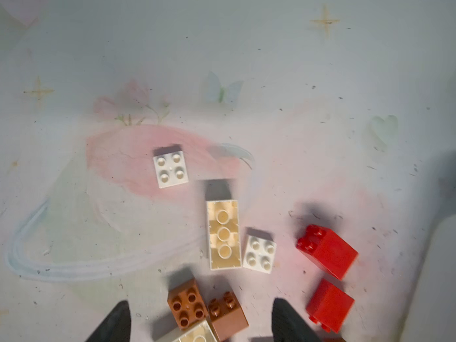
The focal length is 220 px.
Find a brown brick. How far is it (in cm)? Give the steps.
Pixel: (186, 302)
Opposite edges: (172, 311), (202, 298)
Apparent span = √((202 - 172)² + (311 - 298)²) = 33 px
Real span ≈ 3.1 cm
Depth = focal length × real span / apparent span = 220 × 3.1 / 33 = 20.7 cm
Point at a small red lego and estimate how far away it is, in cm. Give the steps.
Pixel: (321, 244)
Opposite edges: (316, 264), (337, 234)
Apparent span = √((337 - 316)² + (264 - 234)²) = 37 px
Real span ≈ 3.5 cm
Depth = focal length × real span / apparent span = 220 × 3.5 / 37 = 20.8 cm
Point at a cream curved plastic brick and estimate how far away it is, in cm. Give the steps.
Pixel: (223, 216)
Opposite edges: (208, 235), (239, 233)
Apparent span = √((239 - 208)² + (235 - 233)²) = 31 px
Real span ≈ 3.1 cm
Depth = focal length × real span / apparent span = 220 × 3.1 / 31 = 22.0 cm
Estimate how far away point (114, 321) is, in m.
0.079
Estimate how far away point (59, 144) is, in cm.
23.7
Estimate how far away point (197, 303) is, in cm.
22.3
